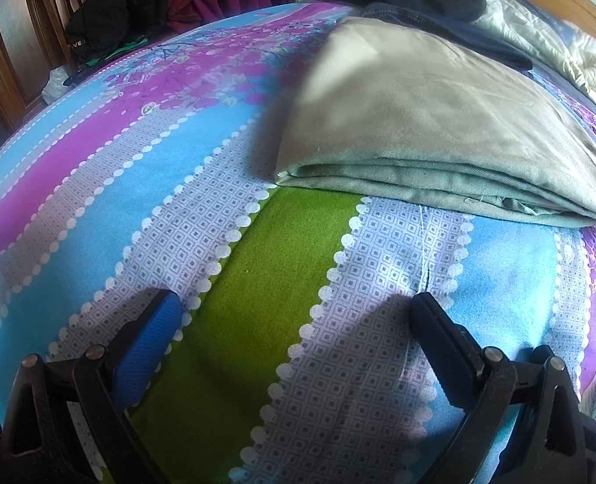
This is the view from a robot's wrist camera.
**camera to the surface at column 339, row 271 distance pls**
Looks like 11.2 cm.

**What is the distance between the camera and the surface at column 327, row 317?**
It's roughly 10.2 cm from the lens.

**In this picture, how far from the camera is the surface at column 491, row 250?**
It's 12.3 cm away.

